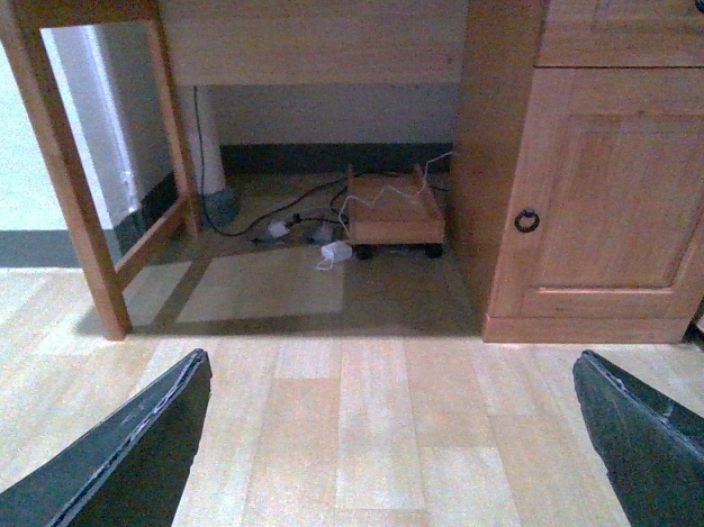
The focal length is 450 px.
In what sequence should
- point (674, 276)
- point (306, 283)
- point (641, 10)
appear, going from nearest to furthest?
1. point (641, 10)
2. point (674, 276)
3. point (306, 283)

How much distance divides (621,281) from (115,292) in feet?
3.242

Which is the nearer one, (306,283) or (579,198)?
(579,198)

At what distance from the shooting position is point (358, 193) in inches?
56.22

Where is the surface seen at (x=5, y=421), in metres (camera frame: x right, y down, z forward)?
(-0.588, 0.269, 0.750)

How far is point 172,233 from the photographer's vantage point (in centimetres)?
122.7

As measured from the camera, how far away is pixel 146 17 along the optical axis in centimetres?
99.8

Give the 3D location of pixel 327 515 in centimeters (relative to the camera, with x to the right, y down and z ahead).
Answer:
(-3.4, 35.0, 61.6)

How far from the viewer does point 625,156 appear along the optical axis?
2.391ft

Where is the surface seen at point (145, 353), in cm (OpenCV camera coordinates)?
(-41.3, 18.0, 89.2)

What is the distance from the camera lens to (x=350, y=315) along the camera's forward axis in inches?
39.47

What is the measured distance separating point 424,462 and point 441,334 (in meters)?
0.314

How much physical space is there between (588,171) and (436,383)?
0.453 metres

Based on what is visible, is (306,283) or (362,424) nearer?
(362,424)

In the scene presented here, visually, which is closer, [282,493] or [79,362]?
[282,493]

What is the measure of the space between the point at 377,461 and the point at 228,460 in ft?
0.757

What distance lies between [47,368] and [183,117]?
73.6 cm

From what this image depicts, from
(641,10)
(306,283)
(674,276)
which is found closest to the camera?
(641,10)

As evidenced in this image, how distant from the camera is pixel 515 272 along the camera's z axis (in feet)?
2.787

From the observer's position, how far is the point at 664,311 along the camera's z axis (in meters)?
0.881

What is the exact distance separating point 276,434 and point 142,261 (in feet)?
1.789

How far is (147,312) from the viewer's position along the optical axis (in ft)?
3.297

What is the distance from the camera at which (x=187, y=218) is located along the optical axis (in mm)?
1329
